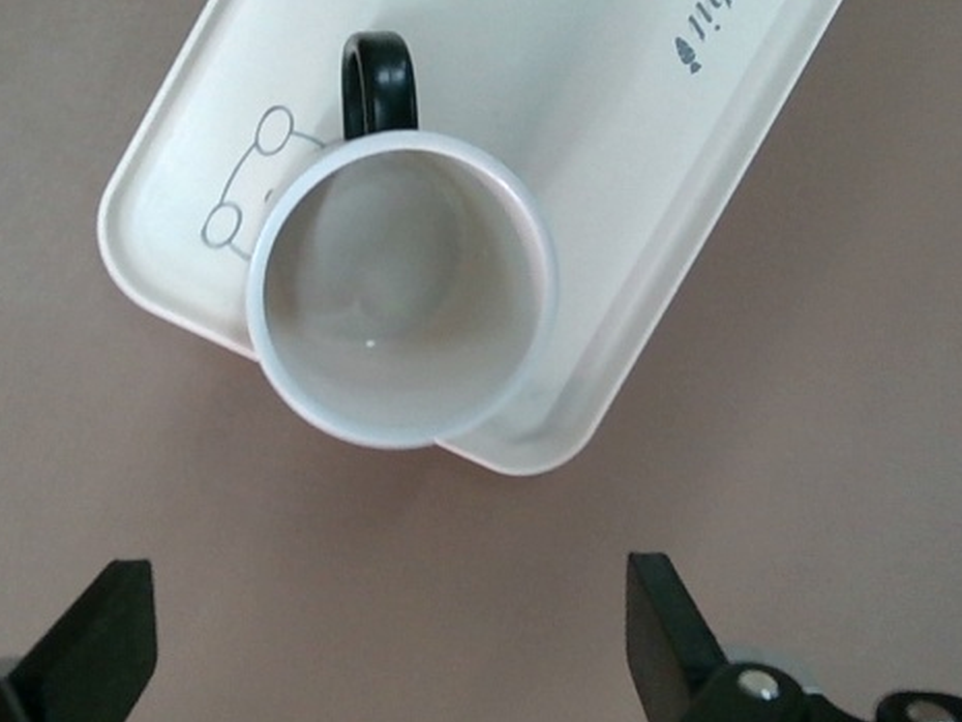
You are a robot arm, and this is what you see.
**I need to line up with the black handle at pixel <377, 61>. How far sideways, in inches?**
0.4 in to the left

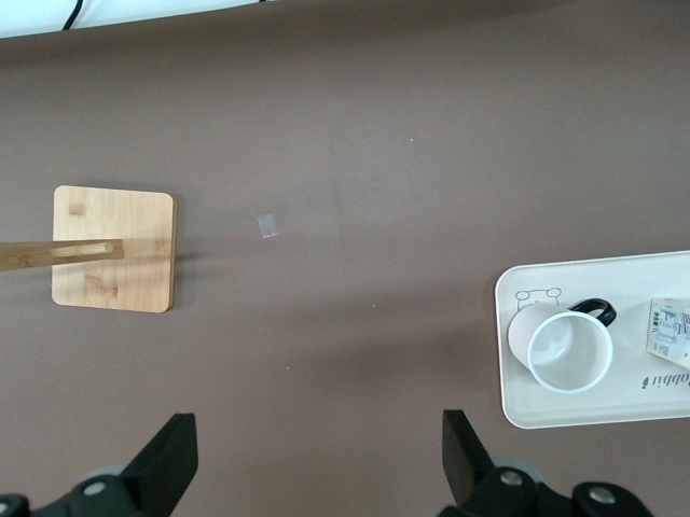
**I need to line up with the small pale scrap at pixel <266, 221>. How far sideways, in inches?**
3.8 in to the left

